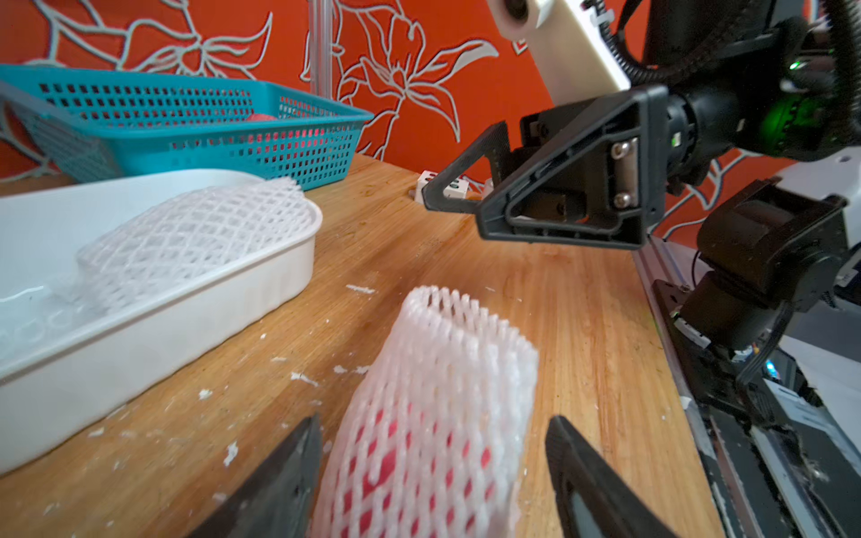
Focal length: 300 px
The straight-line distance between the gripper tips and the white tray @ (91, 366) is 17.3 cm.
